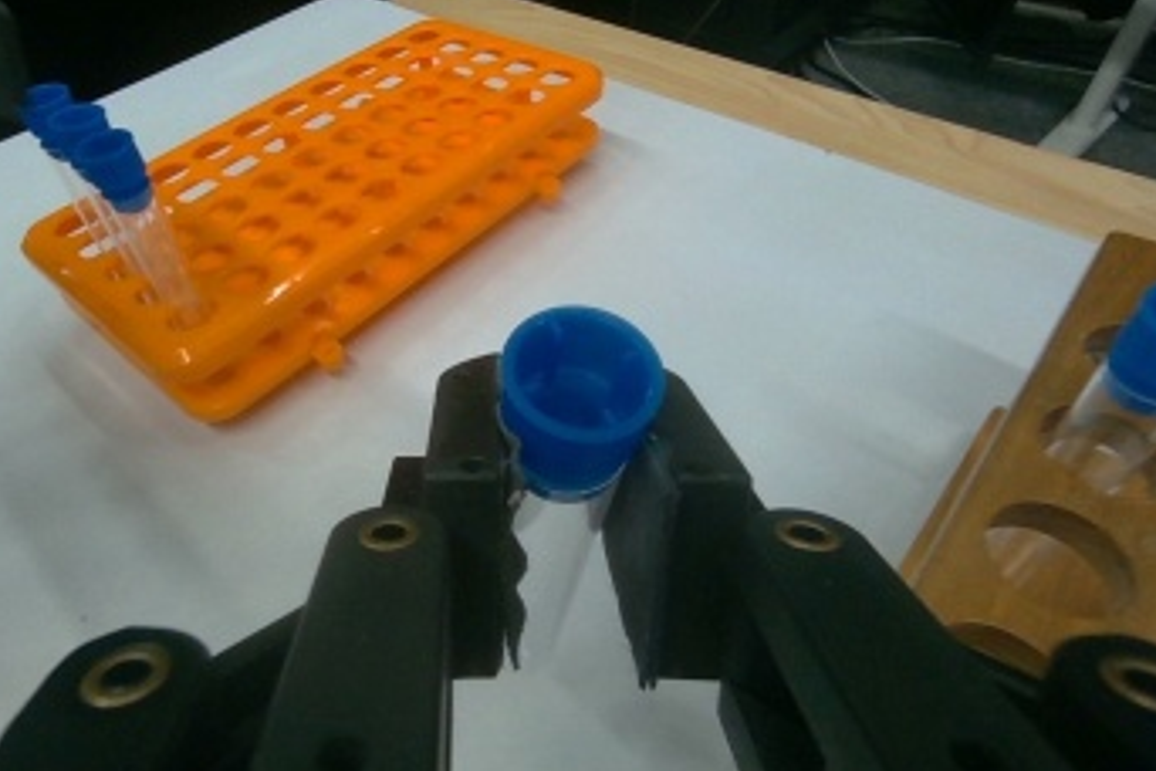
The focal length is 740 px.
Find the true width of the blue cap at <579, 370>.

roughly 2 cm

